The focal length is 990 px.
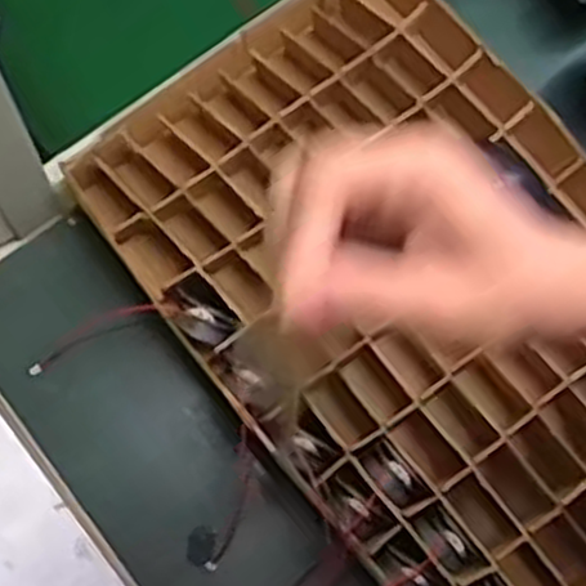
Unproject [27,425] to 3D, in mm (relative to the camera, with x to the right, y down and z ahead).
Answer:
(-189, 94, 692)

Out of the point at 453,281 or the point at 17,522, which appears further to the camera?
the point at 17,522

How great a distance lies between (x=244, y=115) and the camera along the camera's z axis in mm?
726

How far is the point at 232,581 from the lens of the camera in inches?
26.90

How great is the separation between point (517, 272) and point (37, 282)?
471mm

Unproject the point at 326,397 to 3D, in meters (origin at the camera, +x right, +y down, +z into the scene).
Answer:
(0.023, 0.073, 0.695)

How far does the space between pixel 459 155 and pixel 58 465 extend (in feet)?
1.499

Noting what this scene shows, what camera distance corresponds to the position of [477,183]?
333 millimetres

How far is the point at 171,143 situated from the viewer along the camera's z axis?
2.337ft

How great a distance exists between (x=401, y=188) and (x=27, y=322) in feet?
1.521

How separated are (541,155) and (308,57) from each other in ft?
0.623

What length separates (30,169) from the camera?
0.634m

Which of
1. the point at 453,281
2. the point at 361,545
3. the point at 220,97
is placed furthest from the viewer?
the point at 220,97

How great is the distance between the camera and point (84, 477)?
0.693 m

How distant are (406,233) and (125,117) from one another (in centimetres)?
42.0

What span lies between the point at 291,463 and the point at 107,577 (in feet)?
0.489

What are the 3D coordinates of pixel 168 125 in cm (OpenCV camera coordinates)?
(-9.1, -12.1, 70.9)

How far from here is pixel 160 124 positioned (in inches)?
27.90

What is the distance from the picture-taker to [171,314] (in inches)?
26.85

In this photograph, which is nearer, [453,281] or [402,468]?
[453,281]

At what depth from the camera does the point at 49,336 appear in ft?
2.359

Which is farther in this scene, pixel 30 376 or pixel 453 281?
pixel 30 376

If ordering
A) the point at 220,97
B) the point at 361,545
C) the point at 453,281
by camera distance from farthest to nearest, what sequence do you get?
the point at 220,97
the point at 361,545
the point at 453,281
